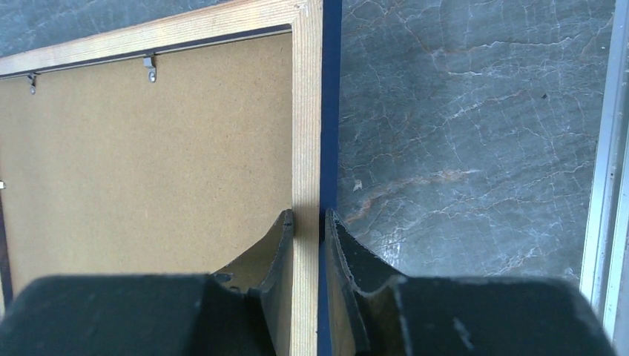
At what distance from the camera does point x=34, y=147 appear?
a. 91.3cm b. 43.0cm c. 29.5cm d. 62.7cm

c

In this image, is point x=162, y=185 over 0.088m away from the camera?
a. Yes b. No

a

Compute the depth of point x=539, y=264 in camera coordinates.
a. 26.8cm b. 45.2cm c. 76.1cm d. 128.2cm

a

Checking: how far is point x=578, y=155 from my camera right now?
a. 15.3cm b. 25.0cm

b

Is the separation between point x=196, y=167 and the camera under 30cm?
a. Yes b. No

a

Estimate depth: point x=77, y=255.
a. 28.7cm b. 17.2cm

a

